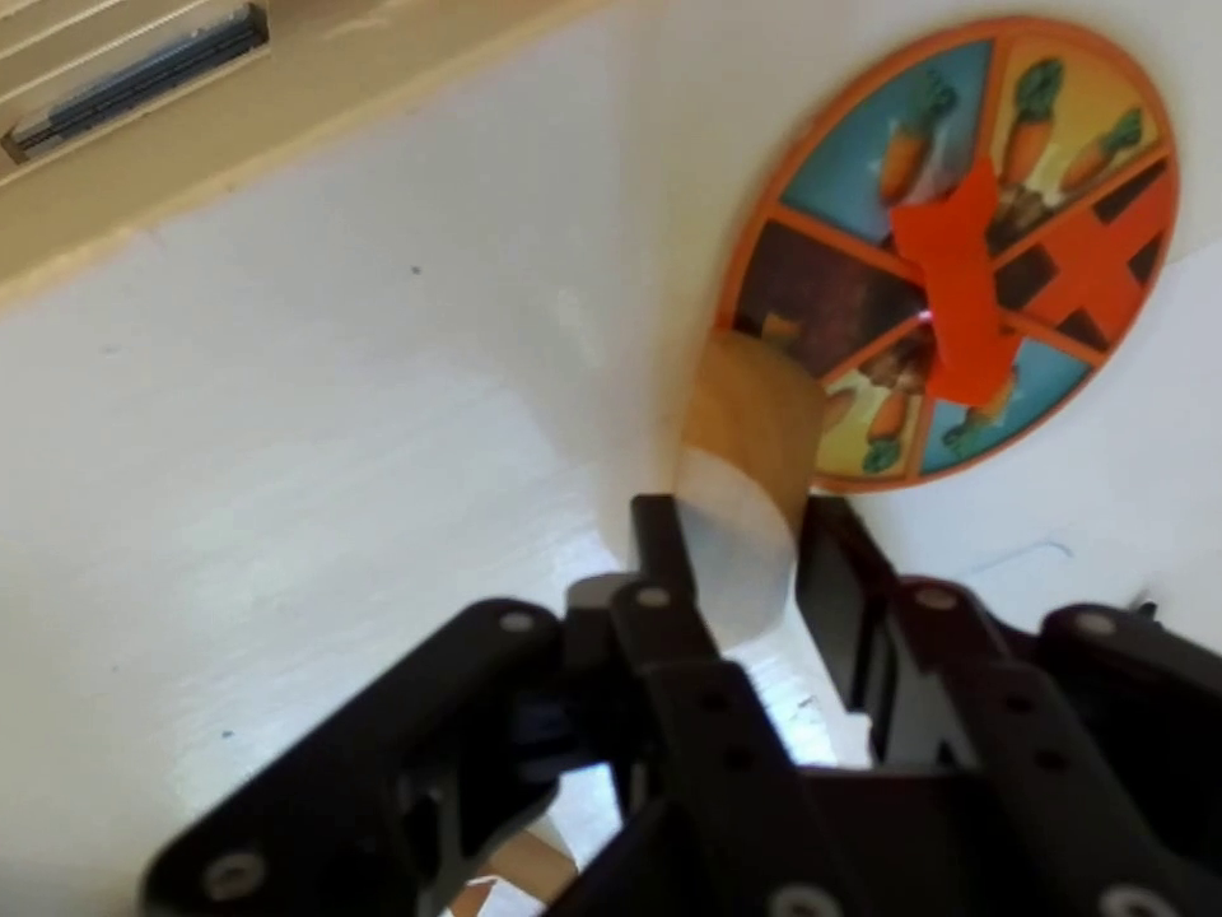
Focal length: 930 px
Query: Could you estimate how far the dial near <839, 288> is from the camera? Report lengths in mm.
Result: 176 millimetres
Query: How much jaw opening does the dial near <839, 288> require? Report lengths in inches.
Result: 3.2 inches
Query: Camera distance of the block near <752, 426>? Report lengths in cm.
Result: 16.6 centimetres
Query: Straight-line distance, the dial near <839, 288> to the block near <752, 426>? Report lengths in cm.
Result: 3.3 centimetres
